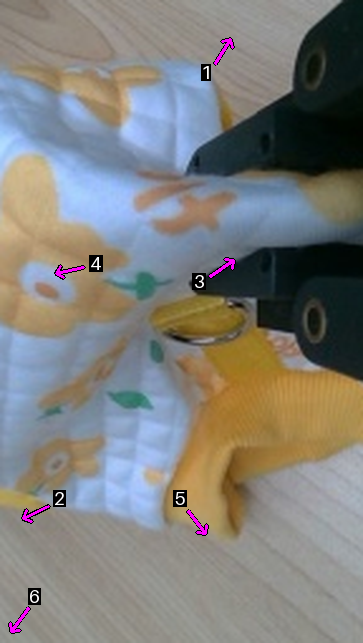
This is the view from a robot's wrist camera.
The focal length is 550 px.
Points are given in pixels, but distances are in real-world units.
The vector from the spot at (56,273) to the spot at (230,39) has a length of 0.163 m.
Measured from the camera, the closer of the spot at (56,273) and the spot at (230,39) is the spot at (56,273).
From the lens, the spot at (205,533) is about 0.202 m away.
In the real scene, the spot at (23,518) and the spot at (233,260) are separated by 0.177 m, point to point.
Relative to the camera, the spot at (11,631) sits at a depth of 0.224 m.
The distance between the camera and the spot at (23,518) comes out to 0.223 m.
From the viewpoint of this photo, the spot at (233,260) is 0.086 m away.
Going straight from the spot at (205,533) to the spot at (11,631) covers 0.090 m.
